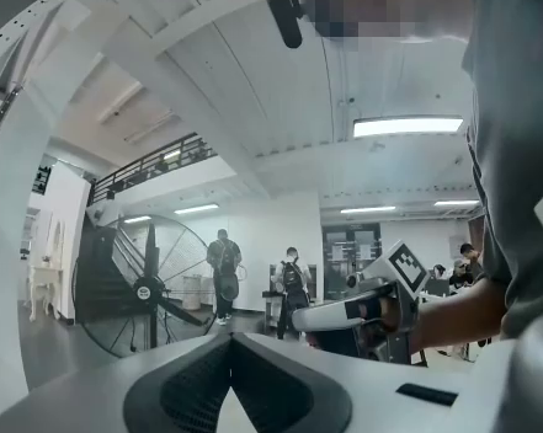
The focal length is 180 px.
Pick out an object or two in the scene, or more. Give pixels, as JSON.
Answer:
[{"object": "distance", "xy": [223, 271]}]

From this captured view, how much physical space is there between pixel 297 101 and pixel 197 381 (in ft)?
8.338

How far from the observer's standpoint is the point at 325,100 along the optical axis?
6.894ft

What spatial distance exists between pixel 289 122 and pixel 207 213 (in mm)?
2804

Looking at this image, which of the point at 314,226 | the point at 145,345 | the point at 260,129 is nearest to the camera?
the point at 145,345

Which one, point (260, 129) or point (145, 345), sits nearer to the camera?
point (145, 345)

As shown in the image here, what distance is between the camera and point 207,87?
175.7 centimetres

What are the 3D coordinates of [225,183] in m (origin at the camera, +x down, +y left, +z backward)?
(-0.637, 0.850, -3.452)

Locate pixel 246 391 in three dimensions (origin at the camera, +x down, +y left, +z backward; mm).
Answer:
(96, 8, -76)

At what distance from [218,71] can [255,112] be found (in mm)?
717

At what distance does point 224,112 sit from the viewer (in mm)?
2152

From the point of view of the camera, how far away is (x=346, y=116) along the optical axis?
2336 millimetres

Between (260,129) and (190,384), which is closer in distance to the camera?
(190,384)

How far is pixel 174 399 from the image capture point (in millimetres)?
44

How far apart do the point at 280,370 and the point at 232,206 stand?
13.980 ft

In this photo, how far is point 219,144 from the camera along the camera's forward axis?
92.26 inches

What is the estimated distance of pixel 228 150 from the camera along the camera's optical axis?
2.506 meters

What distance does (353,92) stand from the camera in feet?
6.464
